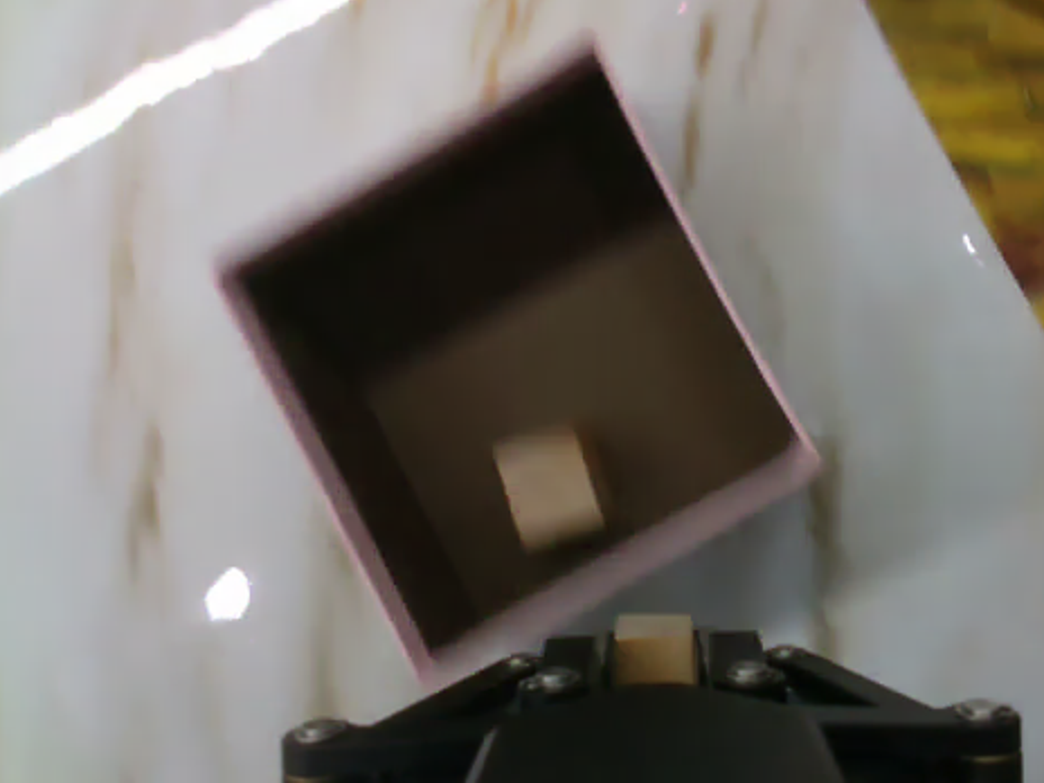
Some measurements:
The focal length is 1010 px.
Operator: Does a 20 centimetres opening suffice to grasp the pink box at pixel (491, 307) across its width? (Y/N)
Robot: Y
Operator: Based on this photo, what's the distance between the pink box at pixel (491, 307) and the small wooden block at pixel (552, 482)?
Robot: 7.7 centimetres
